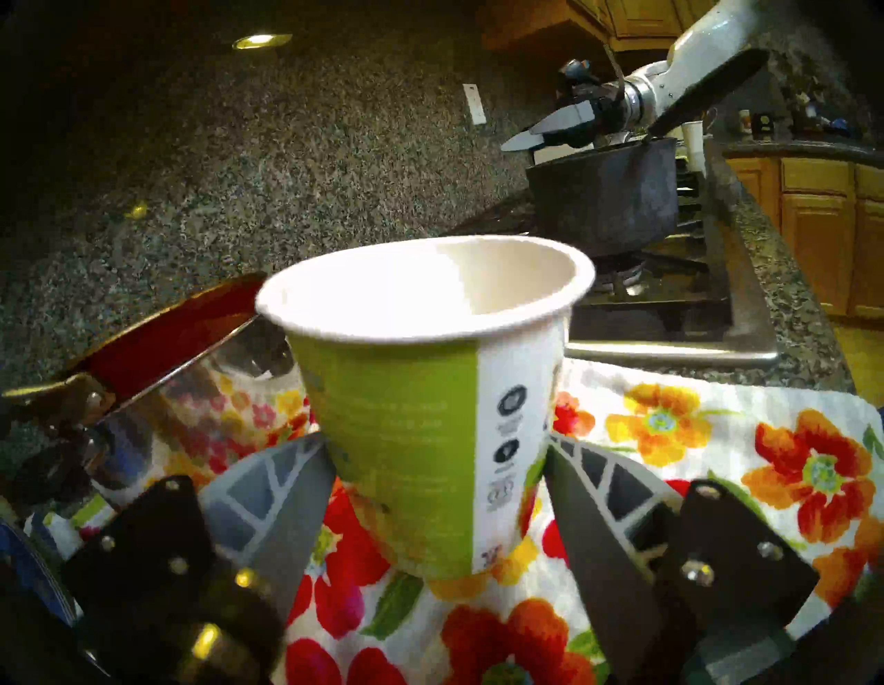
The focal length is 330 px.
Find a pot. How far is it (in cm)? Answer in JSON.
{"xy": [609, 201], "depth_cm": 27.9}
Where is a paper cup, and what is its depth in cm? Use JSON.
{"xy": [428, 346], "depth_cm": 5.6}
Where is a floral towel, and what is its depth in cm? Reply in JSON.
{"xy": [471, 636], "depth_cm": 11.2}
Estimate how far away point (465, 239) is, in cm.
12.0
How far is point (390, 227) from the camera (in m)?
0.668
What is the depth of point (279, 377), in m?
0.240
